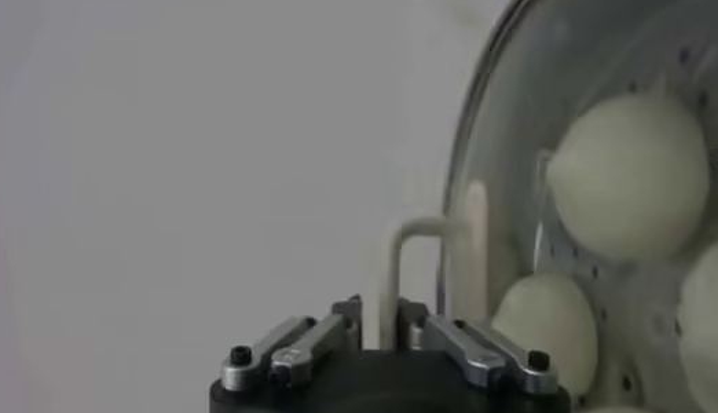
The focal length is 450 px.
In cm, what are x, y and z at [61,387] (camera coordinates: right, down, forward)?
(-31.3, 19.0, 47.6)

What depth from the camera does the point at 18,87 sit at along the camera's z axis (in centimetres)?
48.8

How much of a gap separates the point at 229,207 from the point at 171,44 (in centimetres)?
19.4

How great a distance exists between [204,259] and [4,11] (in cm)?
35.2

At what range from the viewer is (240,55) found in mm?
503

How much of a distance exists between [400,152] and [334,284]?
165 millimetres

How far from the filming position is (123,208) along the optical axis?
493 millimetres

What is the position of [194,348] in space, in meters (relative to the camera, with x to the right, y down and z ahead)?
(-0.176, 0.152, 0.487)

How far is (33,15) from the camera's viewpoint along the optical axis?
0.493 metres

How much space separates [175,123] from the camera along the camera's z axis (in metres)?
0.498

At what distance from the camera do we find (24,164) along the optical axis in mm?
487

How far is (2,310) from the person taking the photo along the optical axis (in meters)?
0.480

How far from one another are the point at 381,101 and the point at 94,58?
1.061ft

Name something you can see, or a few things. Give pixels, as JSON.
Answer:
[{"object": "steamed baozi", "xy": [630, 175]}, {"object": "lid", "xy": [537, 92]}]

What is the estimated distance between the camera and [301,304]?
1.637 ft
